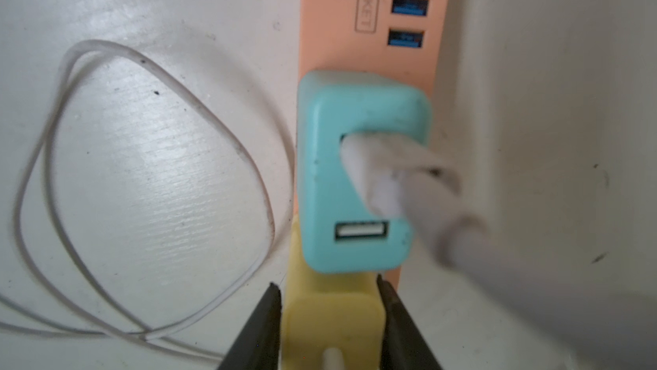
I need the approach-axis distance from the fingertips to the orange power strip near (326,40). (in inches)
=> 1.3 in
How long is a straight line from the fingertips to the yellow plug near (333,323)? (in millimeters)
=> 25 mm
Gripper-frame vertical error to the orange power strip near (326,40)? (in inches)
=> 3.1 in up
